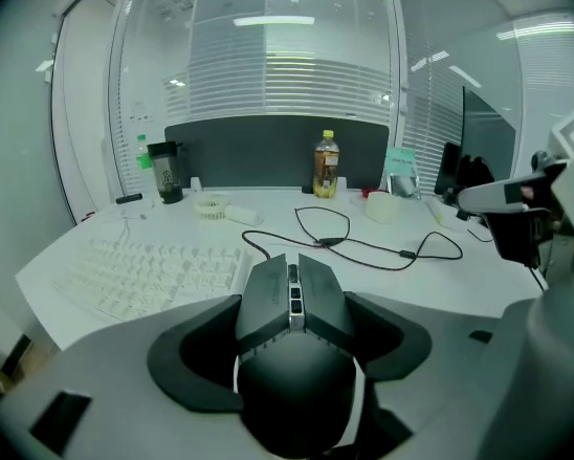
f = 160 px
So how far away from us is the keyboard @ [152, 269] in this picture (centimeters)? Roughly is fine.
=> The camera is 17 centimeters from the keyboard @ [152, 269].
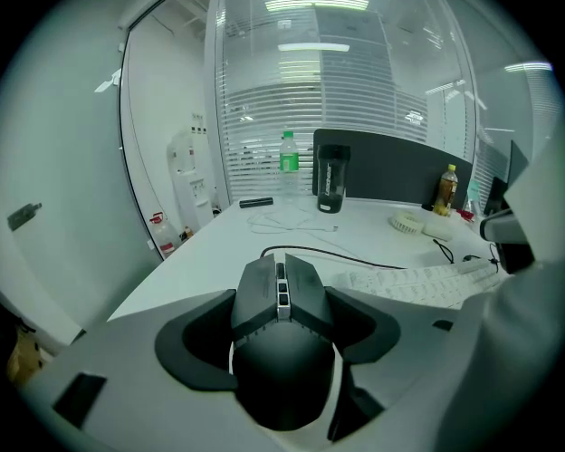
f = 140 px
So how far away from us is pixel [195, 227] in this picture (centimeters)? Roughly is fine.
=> The camera is 159 centimeters from pixel [195, 227].
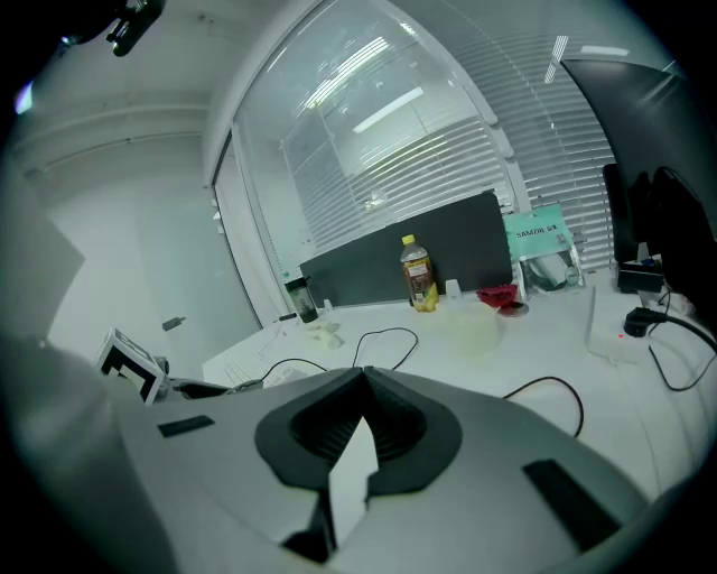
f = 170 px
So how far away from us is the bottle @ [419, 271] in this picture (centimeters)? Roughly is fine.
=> The camera is 40 centimeters from the bottle @ [419, 271].
